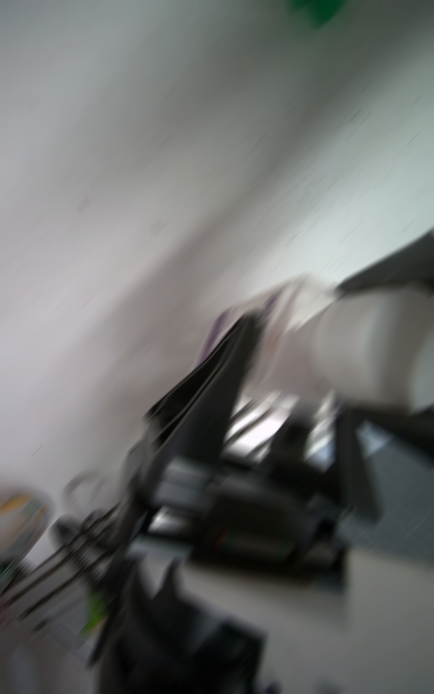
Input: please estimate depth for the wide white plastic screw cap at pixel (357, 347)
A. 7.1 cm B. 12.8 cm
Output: A
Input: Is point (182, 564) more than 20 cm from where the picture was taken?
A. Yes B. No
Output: B
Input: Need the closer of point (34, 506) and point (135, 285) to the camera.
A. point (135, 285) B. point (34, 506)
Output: A
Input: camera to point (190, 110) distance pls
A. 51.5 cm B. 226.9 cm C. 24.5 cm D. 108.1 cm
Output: C
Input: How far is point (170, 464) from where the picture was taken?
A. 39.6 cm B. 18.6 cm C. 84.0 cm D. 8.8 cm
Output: D
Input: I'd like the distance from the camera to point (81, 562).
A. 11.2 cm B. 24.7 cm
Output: B
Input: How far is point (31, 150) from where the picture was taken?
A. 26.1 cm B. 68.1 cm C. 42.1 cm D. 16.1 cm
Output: A
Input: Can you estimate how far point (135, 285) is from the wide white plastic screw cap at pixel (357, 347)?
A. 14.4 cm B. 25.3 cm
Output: B
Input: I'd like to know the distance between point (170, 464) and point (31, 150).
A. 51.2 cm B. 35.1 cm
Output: B
